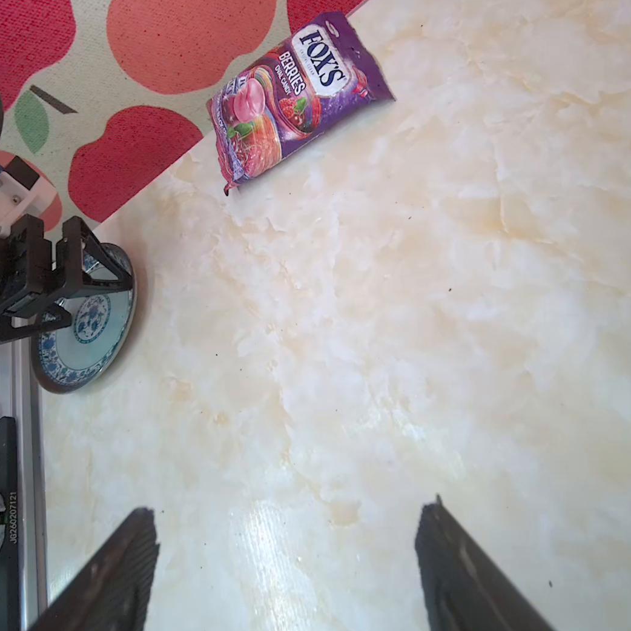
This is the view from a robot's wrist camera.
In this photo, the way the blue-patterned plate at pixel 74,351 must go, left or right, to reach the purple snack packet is right.
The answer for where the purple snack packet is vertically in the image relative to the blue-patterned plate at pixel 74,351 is up.
